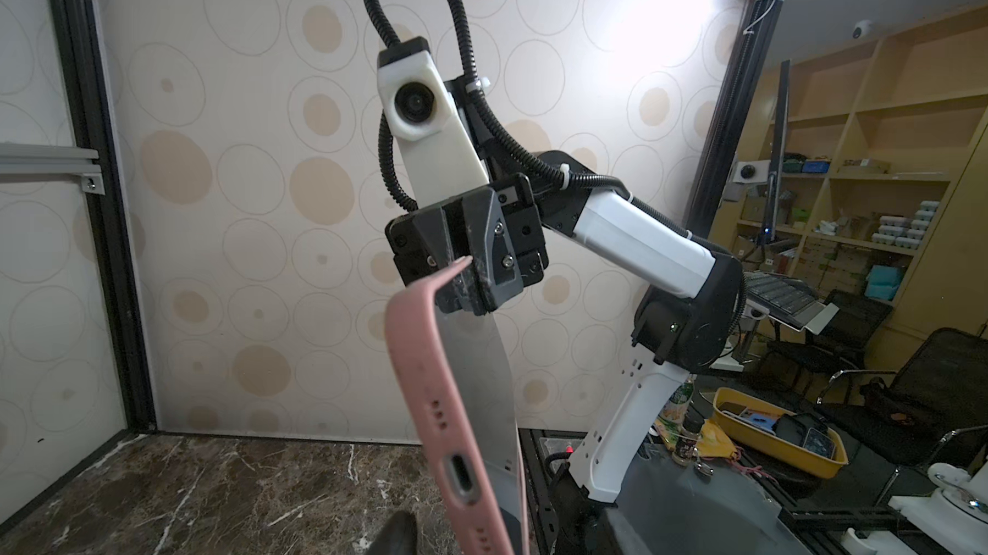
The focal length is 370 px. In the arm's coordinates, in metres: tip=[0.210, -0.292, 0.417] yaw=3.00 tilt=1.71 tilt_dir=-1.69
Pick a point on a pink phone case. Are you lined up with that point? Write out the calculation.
Pink phone case: pixel (412, 332)
Going straight down, the gripper lands: below the picture
Error right in the picture ≈ -0.024 m
Error up in the picture ≈ -0.007 m, ignoring height (the point only appears above the landing spot because of the viewpoint)
Picture right, in the arm's axes = (cos(yaw), sin(yaw)) = (cos(3.00), sin(3.00)) = (-0.990, 0.141)
Picture up, in the arm's axes = (-sin(yaw), cos(yaw)) = (-0.141, -0.990)
Move = error right * picture right + error up * picture up = -0.024 * (-0.990, 0.141) + (-0.007) * (-0.141, -0.990) = (0.025, 0.004) m
New position = tip + move = (0.210, -0.292) + (0.025, 0.004) = (0.235, -0.288) m
Length of the move = sqrt(0.025^2 + 0.004^2) = 0.025 m
Lined up (within 0.02 m)? 0.025 >= 0.02, so no
